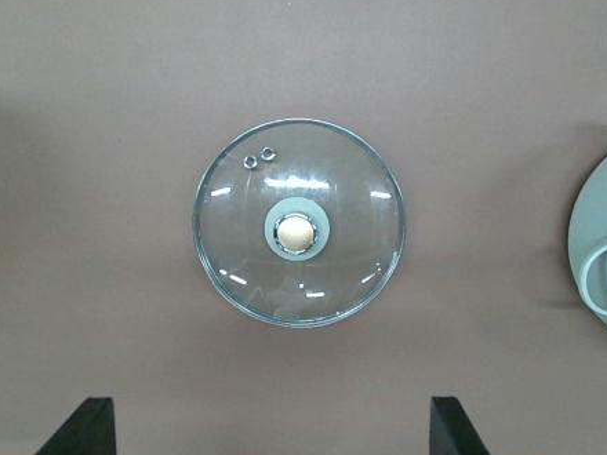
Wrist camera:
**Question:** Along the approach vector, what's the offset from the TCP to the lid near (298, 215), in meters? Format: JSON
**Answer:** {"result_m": 0.400}

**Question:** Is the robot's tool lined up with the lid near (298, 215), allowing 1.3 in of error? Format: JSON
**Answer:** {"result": true}

